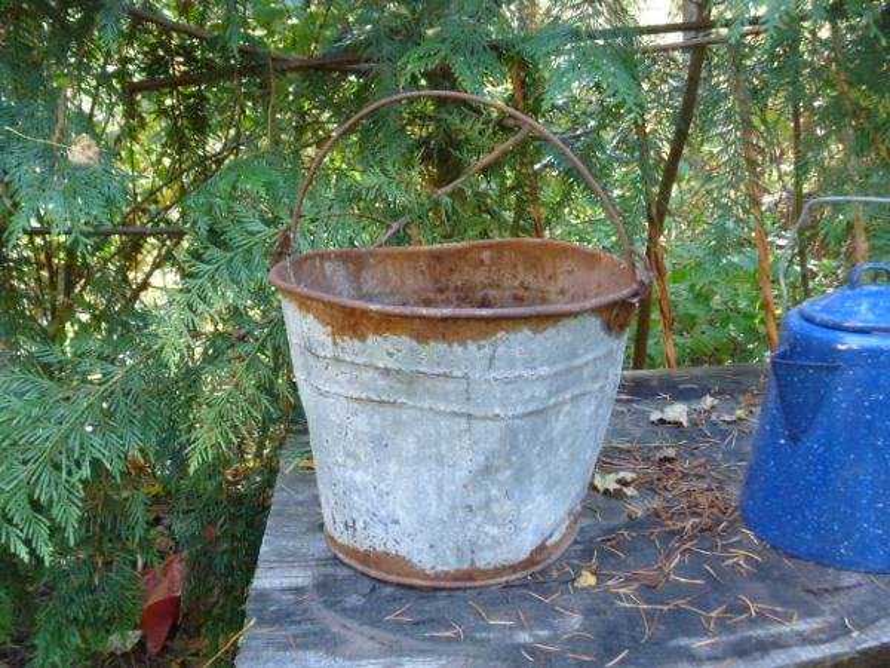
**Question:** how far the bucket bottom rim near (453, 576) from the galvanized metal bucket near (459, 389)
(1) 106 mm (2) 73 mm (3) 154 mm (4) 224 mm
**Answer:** (3) 154 mm

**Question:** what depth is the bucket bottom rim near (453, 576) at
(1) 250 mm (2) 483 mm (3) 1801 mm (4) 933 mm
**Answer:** (4) 933 mm

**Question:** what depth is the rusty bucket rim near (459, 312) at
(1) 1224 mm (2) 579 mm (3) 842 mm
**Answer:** (3) 842 mm

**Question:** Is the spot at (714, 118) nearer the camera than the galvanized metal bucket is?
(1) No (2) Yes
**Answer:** (1) No

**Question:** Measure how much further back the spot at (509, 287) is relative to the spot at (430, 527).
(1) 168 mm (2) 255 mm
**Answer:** (1) 168 mm

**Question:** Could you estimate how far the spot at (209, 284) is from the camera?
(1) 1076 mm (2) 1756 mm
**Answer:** (1) 1076 mm

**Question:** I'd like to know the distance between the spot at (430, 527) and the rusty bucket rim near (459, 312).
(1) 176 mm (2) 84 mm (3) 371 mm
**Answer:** (1) 176 mm

